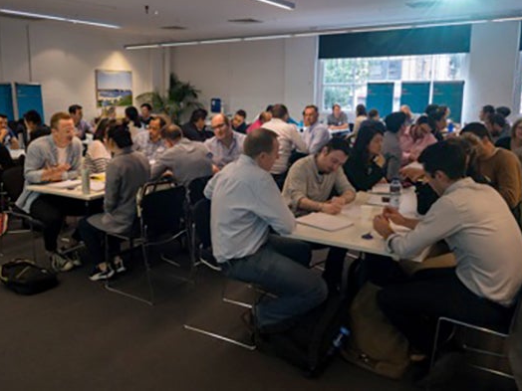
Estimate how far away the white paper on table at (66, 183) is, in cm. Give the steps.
Opposite edges: (48, 184), (80, 184)
True size ≈ 30.1 cm
Size in pixels = 80 − 48 = 32 px
Focal length ≈ 450 px
Distance from the camera = focal length × true size ÷ size in pixels = 450 × 30.1 ÷ 32 = 423.3 cm
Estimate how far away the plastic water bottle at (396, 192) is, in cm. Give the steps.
Opposite edges: (395, 179), (395, 208)
True size ≈ 21.6 cm
Size in pixels = 208 − 179 = 29 px
Distance from the camera = focal length × true size ÷ size in pixels = 450 × 21.6 ÷ 29 = 335.2 cm
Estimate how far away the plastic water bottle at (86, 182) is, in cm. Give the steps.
Opposite edges: (85, 166), (85, 194)
True size ≈ 23.6 cm
Size in pixels = 194 − 166 = 28 px
Distance from the camera = focal length × true size ÷ size in pixels = 450 × 23.6 ÷ 28 = 379.3 cm
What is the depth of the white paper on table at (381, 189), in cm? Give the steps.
Opposite edges: (369, 190), (390, 190)
True size ≈ 17.3 cm
Size in pixels = 390 − 369 = 21 px
Distance from the camera = focal length × true size ÷ size in pixels = 450 × 17.3 ÷ 21 = 370.7 cm
